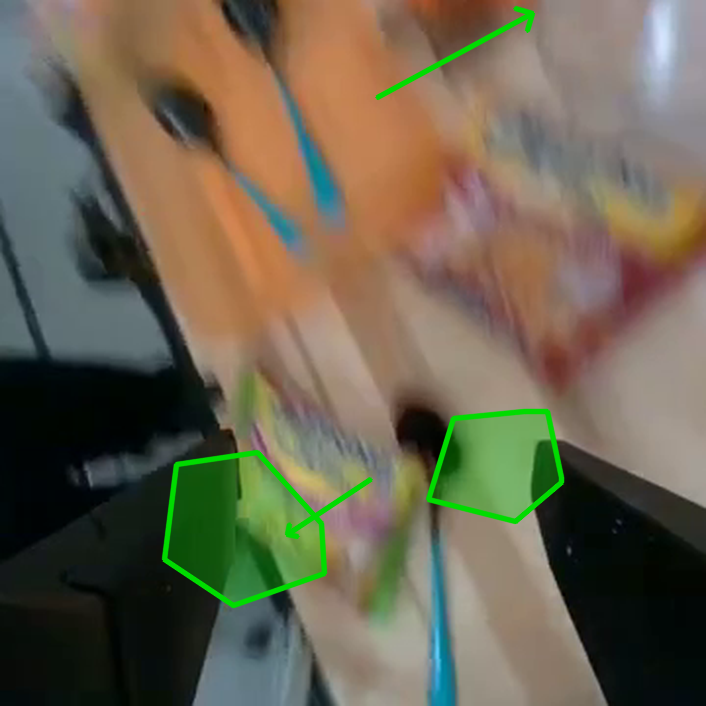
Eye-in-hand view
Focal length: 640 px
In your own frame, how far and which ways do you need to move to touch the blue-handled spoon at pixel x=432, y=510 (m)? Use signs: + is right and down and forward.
[0.05, 0.17, 0.23]
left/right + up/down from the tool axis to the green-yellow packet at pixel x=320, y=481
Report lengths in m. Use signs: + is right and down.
[-0.02, 0.17]
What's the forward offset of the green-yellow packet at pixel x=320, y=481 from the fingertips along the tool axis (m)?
0.28
